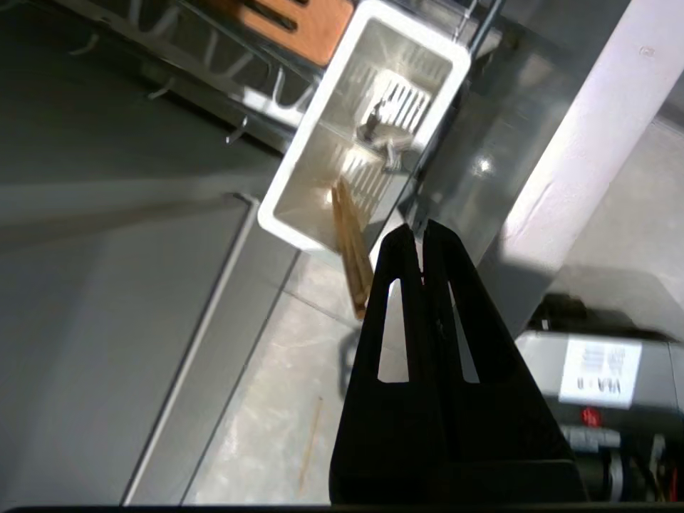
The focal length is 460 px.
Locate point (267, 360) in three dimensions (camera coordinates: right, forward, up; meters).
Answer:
(-0.160, 1.003, -0.226)

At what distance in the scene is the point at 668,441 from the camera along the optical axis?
622mm

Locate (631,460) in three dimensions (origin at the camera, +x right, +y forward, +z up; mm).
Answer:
(430, 639, -305)

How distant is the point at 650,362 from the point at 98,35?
723 mm

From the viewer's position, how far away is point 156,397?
524mm

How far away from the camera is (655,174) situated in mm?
772

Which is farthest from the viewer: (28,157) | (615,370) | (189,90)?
(615,370)

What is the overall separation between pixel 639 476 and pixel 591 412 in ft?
0.41

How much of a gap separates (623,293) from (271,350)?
0.71 meters

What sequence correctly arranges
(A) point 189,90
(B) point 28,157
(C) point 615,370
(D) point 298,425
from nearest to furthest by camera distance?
(B) point 28,157 → (A) point 189,90 → (C) point 615,370 → (D) point 298,425

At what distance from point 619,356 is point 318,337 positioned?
55.5cm

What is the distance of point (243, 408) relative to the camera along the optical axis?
3.460 feet

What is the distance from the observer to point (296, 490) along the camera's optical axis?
1106 mm

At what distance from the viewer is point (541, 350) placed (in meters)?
0.63

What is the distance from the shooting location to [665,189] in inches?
30.45

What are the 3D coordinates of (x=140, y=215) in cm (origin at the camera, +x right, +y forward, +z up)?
(-14.4, 34.2, 2.9)

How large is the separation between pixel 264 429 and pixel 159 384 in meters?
0.60

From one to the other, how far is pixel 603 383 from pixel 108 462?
623 mm

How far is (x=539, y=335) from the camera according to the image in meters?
0.63

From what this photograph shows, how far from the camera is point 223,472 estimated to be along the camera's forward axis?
1134 mm

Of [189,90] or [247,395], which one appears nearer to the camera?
[189,90]

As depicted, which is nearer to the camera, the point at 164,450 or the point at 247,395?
the point at 164,450
